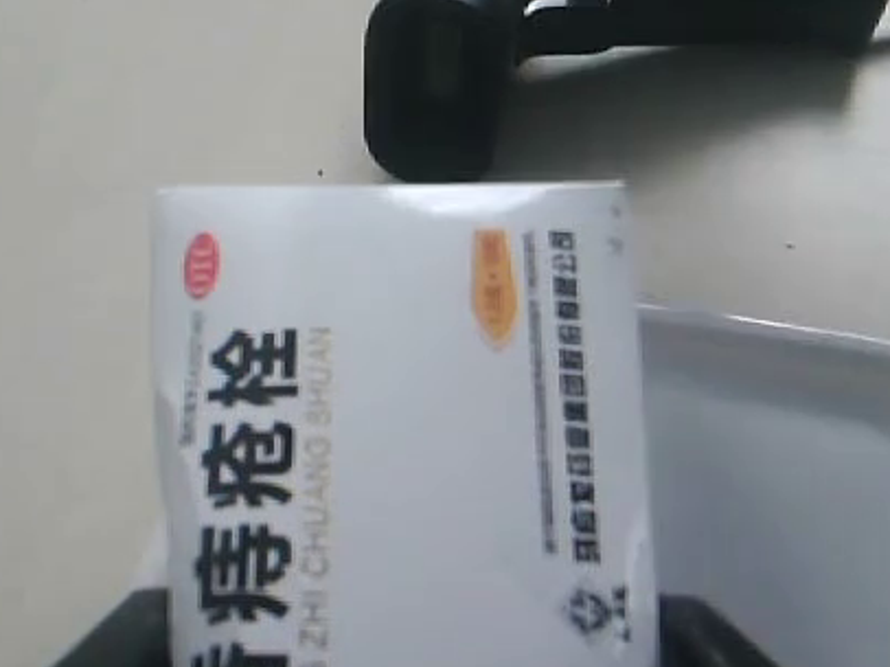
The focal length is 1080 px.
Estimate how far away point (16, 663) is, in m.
0.268
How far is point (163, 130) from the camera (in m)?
0.371
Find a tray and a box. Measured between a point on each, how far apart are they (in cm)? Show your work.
Tray: at (829, 503), depth ≈ 27.1 cm
Box: at (402, 389), depth ≈ 10.9 cm
Offset across the image ≈ 10.9 cm
Depth offset = 27.1 - 10.9 = 16.2 cm
Distance = √(offset across the image² + depth offset²) = √(10.9² + 16.2²) = 19.5 cm
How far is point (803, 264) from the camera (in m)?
0.315
